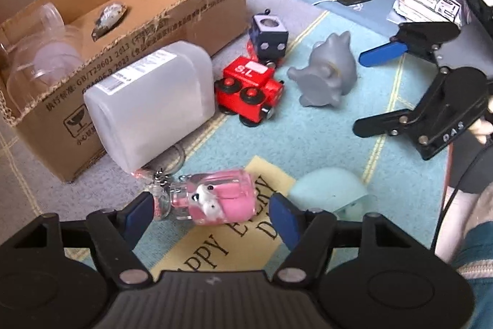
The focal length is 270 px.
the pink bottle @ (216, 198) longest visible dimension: 0.049 metres
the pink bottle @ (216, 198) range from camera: 0.149 metres
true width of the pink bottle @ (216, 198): 0.030 metres
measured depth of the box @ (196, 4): 0.207 metres
